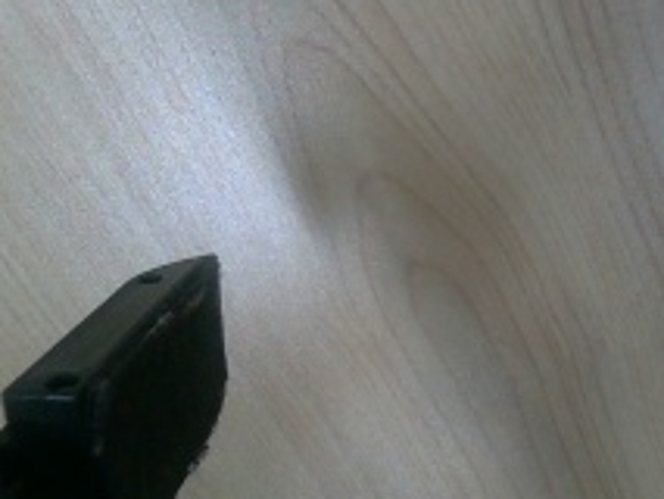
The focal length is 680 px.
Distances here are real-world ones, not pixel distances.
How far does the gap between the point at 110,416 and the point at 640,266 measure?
115 mm

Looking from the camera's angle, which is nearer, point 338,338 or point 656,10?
point 656,10

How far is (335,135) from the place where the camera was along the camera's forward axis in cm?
14.0

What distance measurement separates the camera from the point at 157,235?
149mm

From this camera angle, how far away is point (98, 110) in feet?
0.470

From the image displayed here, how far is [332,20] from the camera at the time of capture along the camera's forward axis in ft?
0.440

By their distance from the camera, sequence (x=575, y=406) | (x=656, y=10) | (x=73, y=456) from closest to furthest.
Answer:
(x=73, y=456), (x=656, y=10), (x=575, y=406)

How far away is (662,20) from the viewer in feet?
0.418

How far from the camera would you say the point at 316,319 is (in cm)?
15.1

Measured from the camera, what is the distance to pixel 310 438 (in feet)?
0.521

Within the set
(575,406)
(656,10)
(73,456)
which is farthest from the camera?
(575,406)

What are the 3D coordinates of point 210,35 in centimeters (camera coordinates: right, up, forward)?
(-2.3, 4.2, 13.7)

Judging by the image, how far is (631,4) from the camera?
0.127 meters

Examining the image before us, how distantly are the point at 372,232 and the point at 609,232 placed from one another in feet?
0.166

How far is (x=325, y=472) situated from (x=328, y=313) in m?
0.040

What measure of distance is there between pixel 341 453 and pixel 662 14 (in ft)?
0.386

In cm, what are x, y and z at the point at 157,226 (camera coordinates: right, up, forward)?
(-3.6, 0.5, 14.9)

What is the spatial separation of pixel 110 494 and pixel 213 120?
0.088 m

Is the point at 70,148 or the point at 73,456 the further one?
the point at 70,148

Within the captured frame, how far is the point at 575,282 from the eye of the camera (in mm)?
143

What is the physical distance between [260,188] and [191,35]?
0.032 metres

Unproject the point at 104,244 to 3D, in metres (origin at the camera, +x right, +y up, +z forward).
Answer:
(-0.048, 0.001, 0.151)

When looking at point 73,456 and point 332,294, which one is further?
point 332,294
